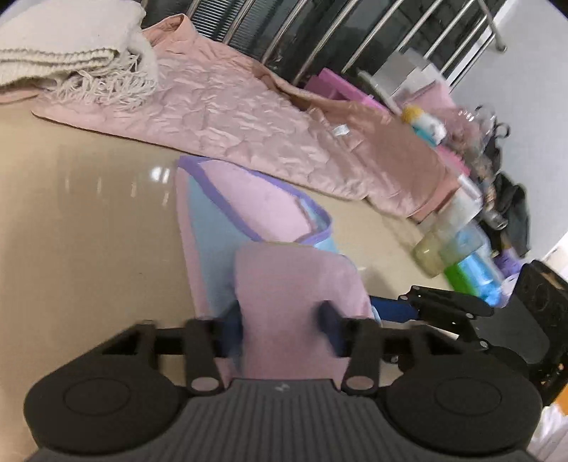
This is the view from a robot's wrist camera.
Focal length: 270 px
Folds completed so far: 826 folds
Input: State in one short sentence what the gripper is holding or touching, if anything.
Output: The gripper is touching a crumpled, dusty pink piece of cloth.
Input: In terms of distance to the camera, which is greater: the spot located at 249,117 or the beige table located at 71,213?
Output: I think the spot located at 249,117.
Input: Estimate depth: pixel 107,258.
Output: About 14.7 centimeters.
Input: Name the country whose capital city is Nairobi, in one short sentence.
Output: Nairobi is the capital of Kenya.
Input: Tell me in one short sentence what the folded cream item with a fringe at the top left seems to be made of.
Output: It seems to be made of soft woven fabric.
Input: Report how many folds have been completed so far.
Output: 826 folds
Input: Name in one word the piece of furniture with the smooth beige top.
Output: Table
